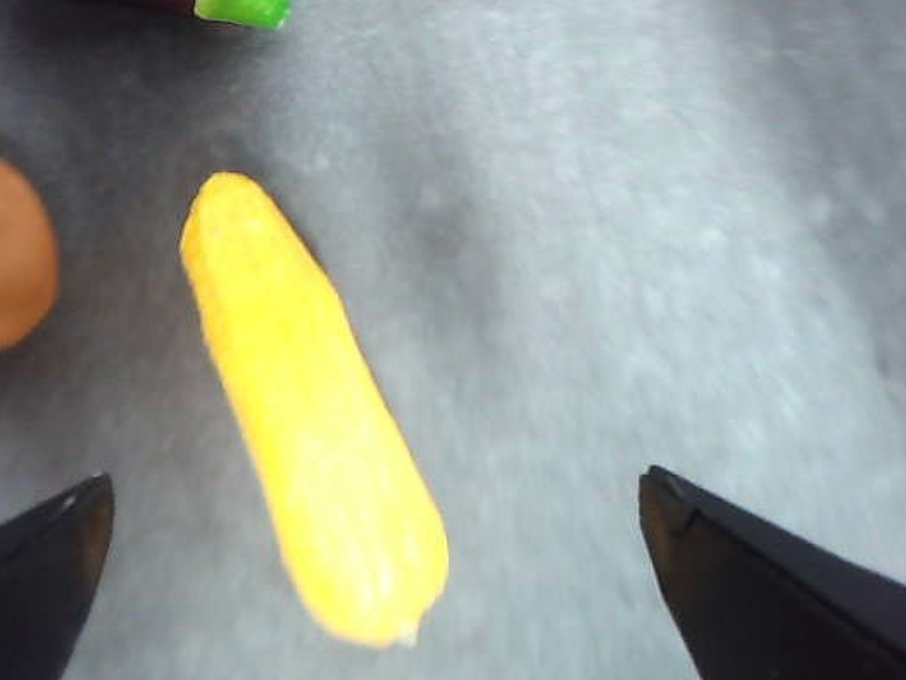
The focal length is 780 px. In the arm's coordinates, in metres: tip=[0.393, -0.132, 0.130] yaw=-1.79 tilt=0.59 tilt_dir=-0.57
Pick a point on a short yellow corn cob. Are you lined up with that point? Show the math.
Short yellow corn cob: at (309, 404)
Spot straight below the gripper: (316, 493)
Gap right in the image ≈ -0.002 m
Gap up in the image ≈ 0.023 m
Image right, in the arm's axes = (cos(yaw), sin(yaw)) = (cos(-1.79), sin(-1.79)) = (-0.217, -0.976)
Image up, in the arm's axes = (-sin(yaw), cos(yaw)) = (0.976, -0.217)
Move = gap right × image right + gap up × image up = -0.002 × (-0.217, -0.976) + 0.023 × (0.976, -0.217) = (0.023, -0.003) m
New position = tip + move = (0.393, -0.132) + (0.023, -0.003) = (0.416, -0.135) m
Length of the move = √(0.023² + (-0.003)²) = 0.023 m
Lined up (within 0.02 m)? 0.023 ≥ 0.02, so no
